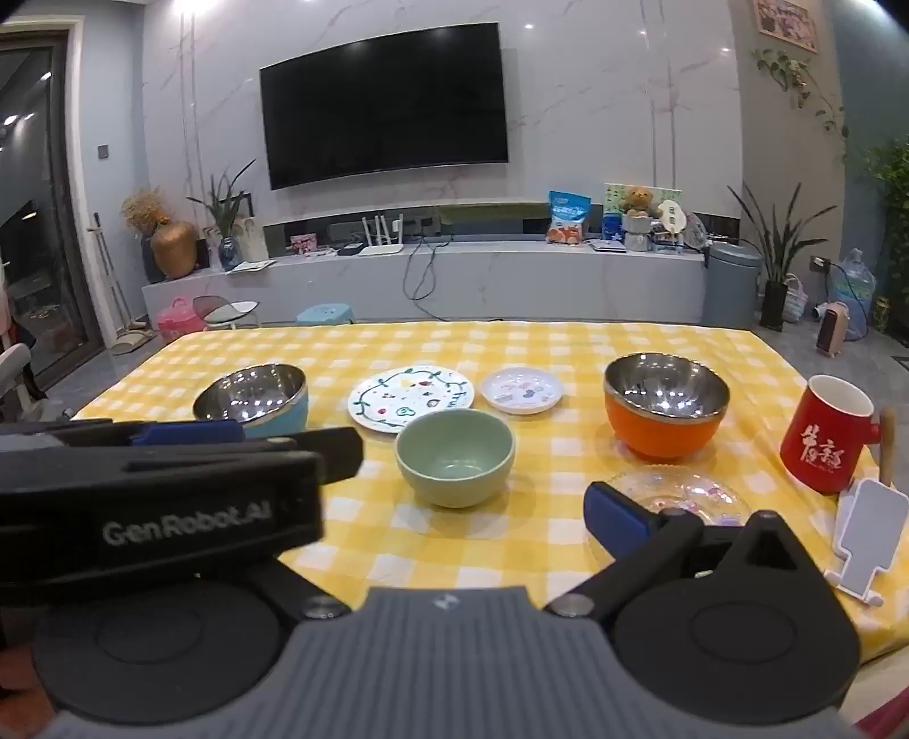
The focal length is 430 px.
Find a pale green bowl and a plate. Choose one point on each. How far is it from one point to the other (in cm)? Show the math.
Pale green bowl: pixel (455, 457), depth ≈ 39.3 cm
Plate: pixel (386, 401), depth ≈ 51.2 cm
Difference across the image ≈ 9.4 cm
Depth difference = 51.2 − 39.3 = 11.9 cm
Straight-line distance = √(difference across the image² + depth difference²) = √(9.4² + 11.9²) = 15.2 cm
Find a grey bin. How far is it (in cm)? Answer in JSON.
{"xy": [733, 268], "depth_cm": 141.3}
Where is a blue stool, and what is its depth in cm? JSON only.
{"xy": [333, 314], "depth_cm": 170.4}
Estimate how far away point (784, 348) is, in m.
1.480
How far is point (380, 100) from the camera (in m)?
1.669
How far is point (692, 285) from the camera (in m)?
1.670
